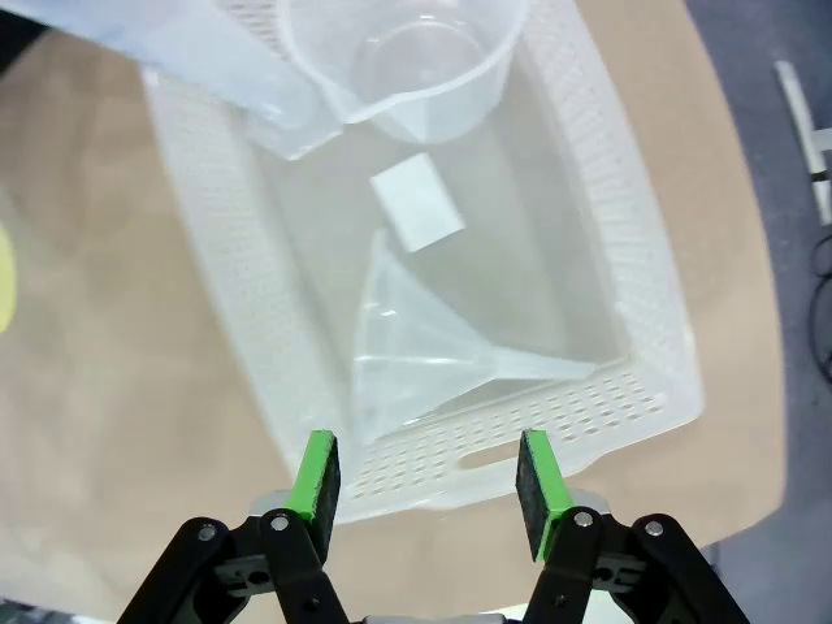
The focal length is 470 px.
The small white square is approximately 1.5 inches in width.
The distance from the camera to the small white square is 10.8 inches.
